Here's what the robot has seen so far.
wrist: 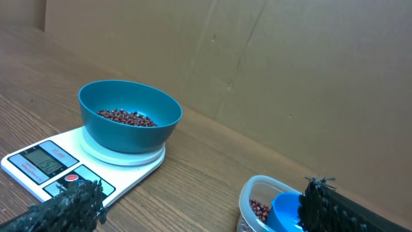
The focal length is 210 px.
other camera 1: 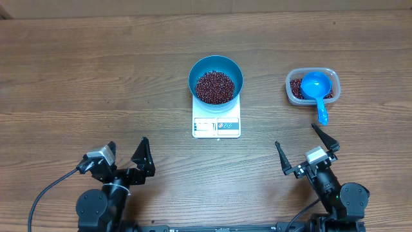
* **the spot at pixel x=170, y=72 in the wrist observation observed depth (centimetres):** 68.8
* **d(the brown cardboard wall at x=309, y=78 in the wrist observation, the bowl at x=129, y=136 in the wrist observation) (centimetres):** 47.0
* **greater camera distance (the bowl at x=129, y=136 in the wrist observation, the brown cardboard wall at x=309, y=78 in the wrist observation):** brown cardboard wall
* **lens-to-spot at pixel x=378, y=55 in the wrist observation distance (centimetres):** 47.7
